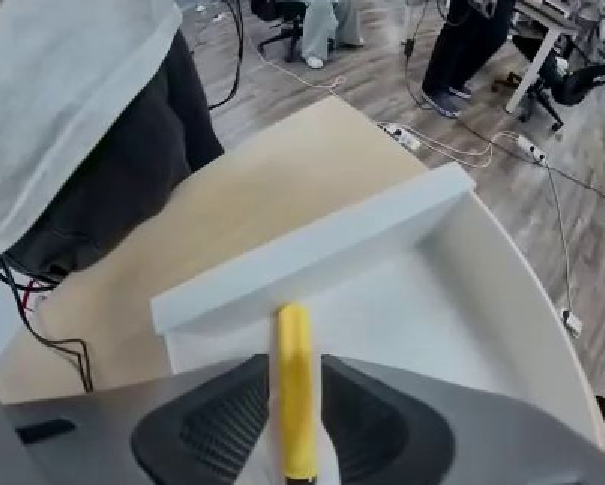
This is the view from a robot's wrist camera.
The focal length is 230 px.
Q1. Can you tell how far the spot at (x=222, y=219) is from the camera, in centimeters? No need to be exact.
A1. 18 cm.

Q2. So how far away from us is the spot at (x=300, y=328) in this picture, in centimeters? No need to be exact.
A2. The spot at (x=300, y=328) sits about 12 cm away.

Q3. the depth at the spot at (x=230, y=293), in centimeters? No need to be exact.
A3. 10 cm from the camera.

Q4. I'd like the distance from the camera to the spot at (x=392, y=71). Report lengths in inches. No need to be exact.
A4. The camera is 55 in from the spot at (x=392, y=71).

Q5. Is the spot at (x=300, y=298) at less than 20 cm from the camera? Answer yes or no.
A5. Yes

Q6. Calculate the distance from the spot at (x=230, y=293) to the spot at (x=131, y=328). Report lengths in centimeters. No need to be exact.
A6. That's roughly 13 cm.

